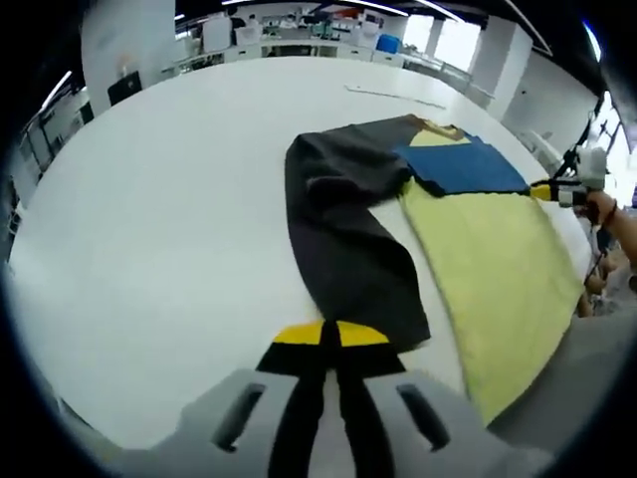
- deeper object, pixel x=375, y=385 vs pixel x=227, y=221: pixel x=227, y=221
- distance between pixel x=406, y=155 and pixel x=229, y=353 (inches): 11
- Euclidean pixel x=245, y=261–pixel x=412, y=121 (inches): 14
- distance camera to pixel x=245, y=261 (inches): 6
- distance from camera to pixel x=412, y=121 (inches): 13
- pixel x=229, y=353 depth (inches): 4
- pixel x=406, y=155 distance to camera (inches): 9
- Euclidean pixel x=227, y=221–pixel x=375, y=385 (inches): 6
